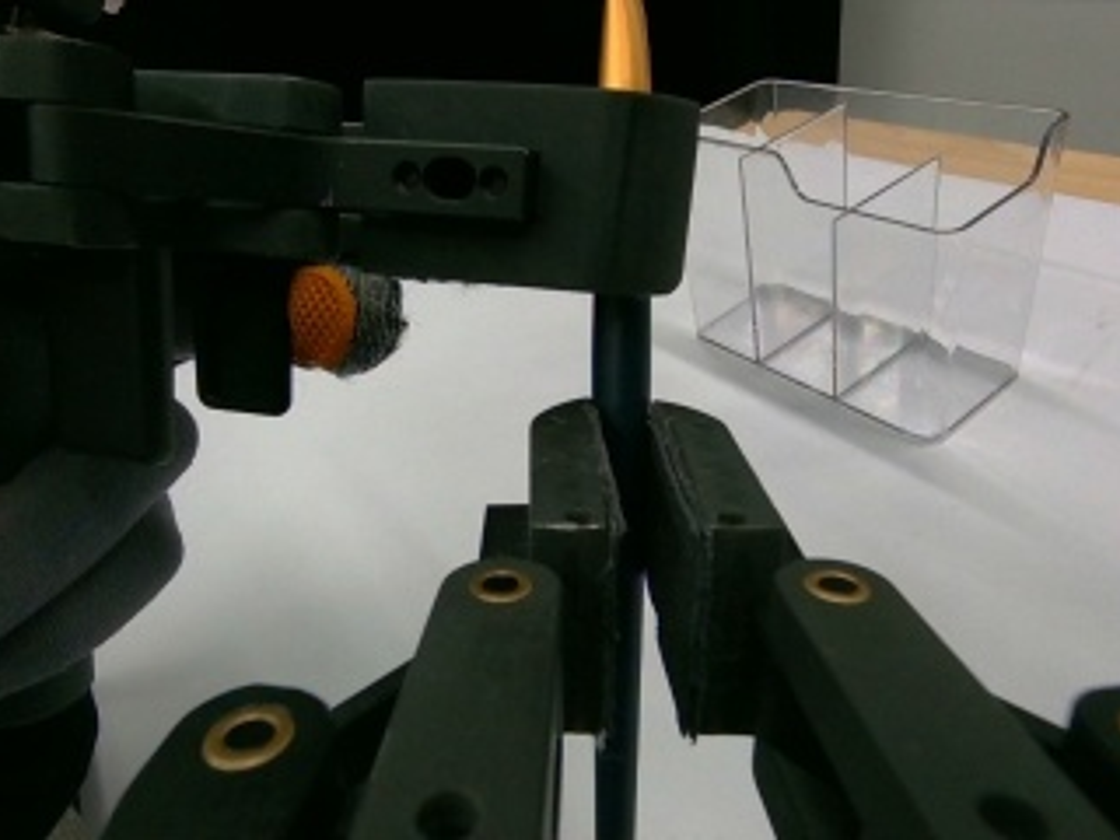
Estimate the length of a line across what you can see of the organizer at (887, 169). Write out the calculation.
True size ~ 11.9 cm
Edges: (853, 407), (886, 93)
Size in the image = sqrt((886 - 853)**2 + (407 - 93)**2) = 316 px
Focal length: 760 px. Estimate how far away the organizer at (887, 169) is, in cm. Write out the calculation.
Depth = focal length * true size / size in the image = 760 * 11.9 / 316 = 28.6 cm
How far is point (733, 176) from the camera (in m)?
0.287
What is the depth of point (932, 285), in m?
0.238
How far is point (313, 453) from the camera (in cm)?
36.4
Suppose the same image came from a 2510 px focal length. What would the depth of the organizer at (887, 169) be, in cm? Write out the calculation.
Depth = focal length * true size / size in the image = 2510 * 11.9 / 316 = 94.5 cm
